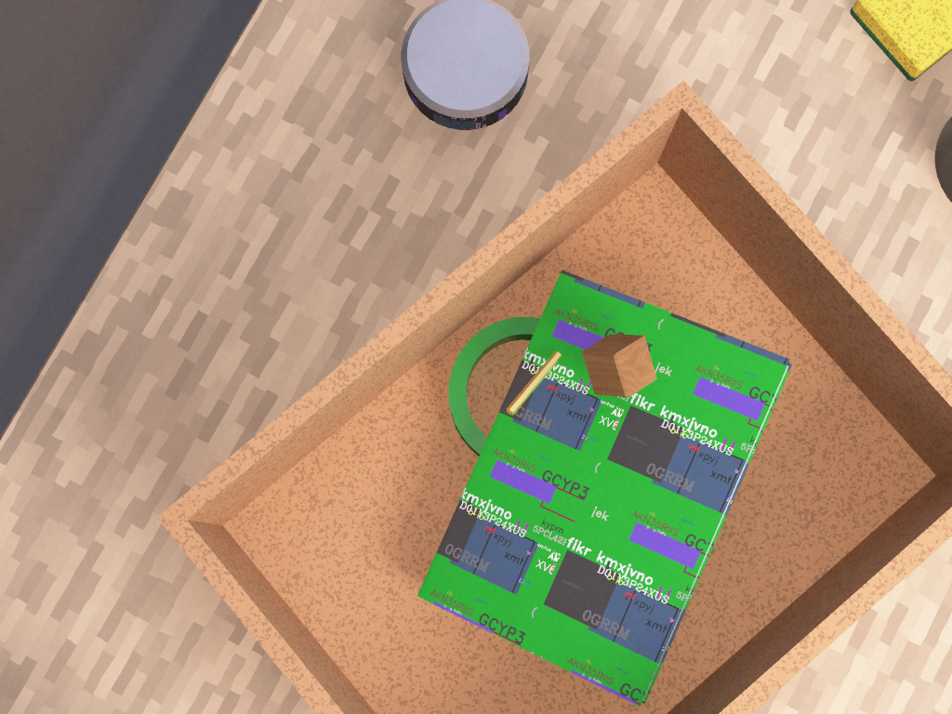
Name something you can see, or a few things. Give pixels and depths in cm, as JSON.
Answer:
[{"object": "book", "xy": [604, 490], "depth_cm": 86.6}, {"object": "cube", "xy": [619, 364], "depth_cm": 83.2}]

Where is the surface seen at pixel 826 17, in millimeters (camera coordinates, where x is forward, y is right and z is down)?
(980, 241, -233)

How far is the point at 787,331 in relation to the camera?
3.101 feet

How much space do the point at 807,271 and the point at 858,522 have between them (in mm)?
178

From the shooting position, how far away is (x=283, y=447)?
84.1 cm

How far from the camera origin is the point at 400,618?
91.8 centimetres

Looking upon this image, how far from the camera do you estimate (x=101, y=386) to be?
94.3 cm

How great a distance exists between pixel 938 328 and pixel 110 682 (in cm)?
58.9

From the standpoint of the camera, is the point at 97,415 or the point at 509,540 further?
the point at 97,415

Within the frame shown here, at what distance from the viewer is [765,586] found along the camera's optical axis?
92.1 cm

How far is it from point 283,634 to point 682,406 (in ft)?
0.892

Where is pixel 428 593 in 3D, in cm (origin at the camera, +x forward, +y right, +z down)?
(88.6, -3.0, 14.7)

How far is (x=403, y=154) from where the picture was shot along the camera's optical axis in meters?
0.966

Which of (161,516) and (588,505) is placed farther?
(588,505)

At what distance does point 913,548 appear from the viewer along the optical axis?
808mm

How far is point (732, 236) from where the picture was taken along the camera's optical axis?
3.078 feet

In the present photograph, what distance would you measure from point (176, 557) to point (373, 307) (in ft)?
0.682

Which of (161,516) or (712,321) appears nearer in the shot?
(161,516)
